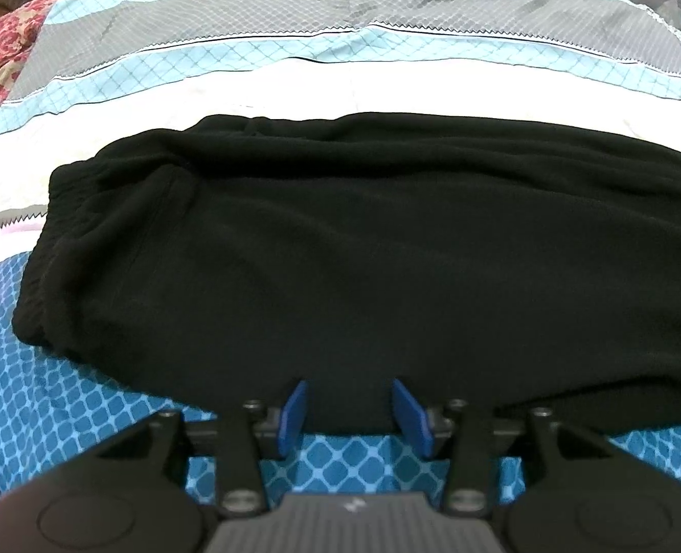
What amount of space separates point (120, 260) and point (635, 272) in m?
0.293

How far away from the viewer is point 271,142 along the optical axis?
24.5 centimetres

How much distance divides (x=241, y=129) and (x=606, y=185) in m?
0.279

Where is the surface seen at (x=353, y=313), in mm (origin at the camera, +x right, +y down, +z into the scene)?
(6, 17, 170)

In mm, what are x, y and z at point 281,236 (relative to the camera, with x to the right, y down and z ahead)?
(-32, -22, 205)

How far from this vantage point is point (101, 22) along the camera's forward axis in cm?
49.9

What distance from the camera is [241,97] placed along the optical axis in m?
0.367

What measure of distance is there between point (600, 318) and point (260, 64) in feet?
1.547

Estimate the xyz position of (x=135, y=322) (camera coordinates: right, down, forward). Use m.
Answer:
(-0.098, 0.020, 0.162)

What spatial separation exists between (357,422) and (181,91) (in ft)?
1.409

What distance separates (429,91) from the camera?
356mm

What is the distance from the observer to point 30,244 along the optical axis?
0.239 m

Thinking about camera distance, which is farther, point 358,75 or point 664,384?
point 358,75

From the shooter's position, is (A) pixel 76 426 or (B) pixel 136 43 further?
(B) pixel 136 43

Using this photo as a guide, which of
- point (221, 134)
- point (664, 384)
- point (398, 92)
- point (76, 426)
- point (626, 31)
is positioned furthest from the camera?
point (626, 31)

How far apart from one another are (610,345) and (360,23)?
1.667 ft

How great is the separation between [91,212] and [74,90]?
0.445 meters

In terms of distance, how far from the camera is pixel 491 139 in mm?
256

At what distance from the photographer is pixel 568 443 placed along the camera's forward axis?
0.075 m

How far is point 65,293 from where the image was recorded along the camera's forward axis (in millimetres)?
153

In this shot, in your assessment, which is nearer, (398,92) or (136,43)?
(398,92)

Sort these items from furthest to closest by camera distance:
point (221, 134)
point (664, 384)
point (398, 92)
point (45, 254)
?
1. point (398, 92)
2. point (221, 134)
3. point (45, 254)
4. point (664, 384)

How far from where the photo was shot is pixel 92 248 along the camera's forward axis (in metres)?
0.171
